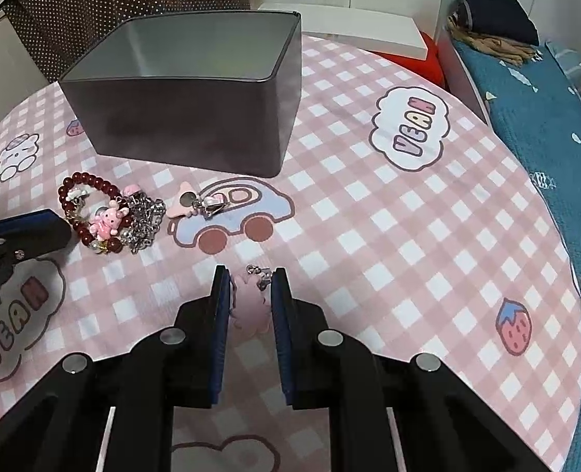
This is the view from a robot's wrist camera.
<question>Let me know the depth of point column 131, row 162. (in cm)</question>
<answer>From the viewpoint of this photo, point column 131, row 162 is 19.8 cm away.</answer>
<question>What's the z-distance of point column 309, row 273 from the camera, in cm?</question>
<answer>Point column 309, row 273 appears at a camera distance of 16.0 cm.</answer>
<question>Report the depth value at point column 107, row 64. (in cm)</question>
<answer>The distance from the camera to point column 107, row 64 is 18.4 cm.</answer>
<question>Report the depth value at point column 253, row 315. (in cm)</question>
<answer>The estimated depth of point column 253, row 315 from the camera is 14.9 cm.</answer>
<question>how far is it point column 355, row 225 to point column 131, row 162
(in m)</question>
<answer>The actual distance between point column 355, row 225 and point column 131, row 162 is close to 0.153 m.</answer>
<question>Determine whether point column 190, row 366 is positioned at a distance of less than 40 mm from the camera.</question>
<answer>No</answer>
